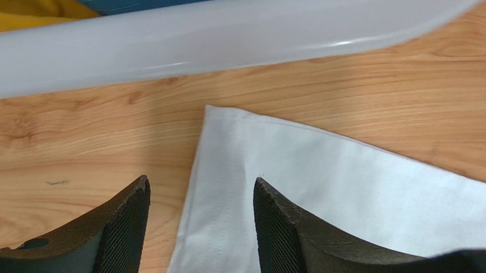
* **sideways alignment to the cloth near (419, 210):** right: 11.3 cm
